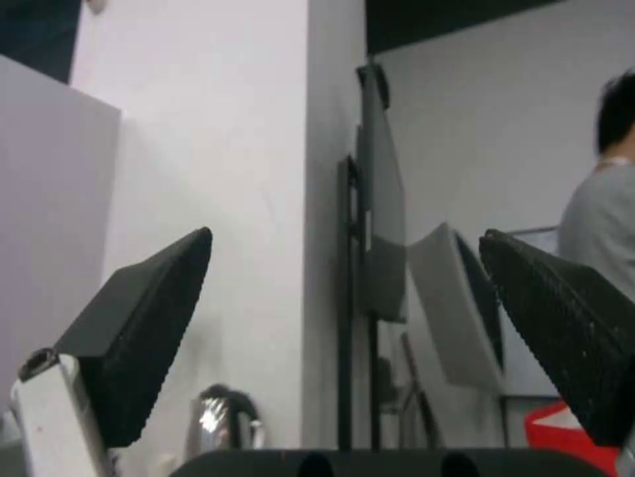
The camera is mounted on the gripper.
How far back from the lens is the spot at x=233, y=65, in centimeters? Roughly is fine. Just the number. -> 118
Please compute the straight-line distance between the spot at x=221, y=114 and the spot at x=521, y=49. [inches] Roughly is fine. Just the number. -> 127
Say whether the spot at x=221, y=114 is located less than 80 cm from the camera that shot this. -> No.
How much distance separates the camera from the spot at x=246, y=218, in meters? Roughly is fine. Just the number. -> 1.06
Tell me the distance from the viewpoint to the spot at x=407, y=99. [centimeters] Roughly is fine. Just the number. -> 345
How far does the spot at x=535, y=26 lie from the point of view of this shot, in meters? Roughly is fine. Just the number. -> 3.10
